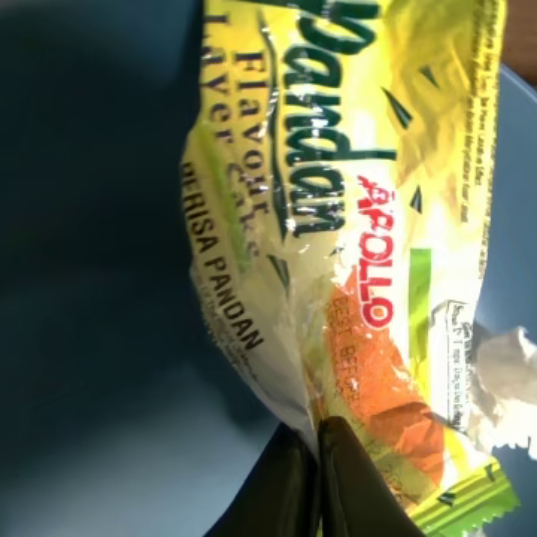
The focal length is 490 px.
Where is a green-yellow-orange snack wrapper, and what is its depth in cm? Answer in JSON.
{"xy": [340, 154], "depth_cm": 8.5}
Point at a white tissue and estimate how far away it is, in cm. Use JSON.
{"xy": [530, 393], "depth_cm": 12.2}
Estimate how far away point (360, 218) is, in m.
0.087
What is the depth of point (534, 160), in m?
0.116
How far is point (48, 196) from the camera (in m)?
0.098
